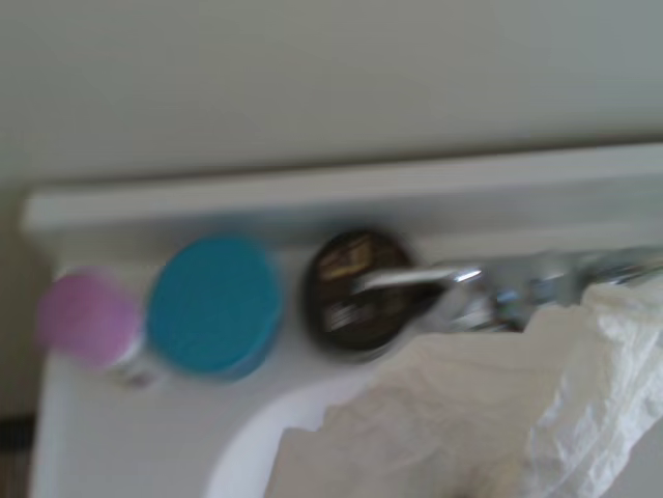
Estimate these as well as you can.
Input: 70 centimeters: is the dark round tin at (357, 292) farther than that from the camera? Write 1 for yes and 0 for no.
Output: 0
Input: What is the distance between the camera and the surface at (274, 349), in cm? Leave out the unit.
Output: 47.2
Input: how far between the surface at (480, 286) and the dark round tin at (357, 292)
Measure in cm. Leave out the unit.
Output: 10.6
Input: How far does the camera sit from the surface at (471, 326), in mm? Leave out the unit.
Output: 487
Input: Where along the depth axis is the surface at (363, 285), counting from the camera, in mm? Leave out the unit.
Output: 471
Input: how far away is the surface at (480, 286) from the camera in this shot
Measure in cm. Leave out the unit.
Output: 50.4
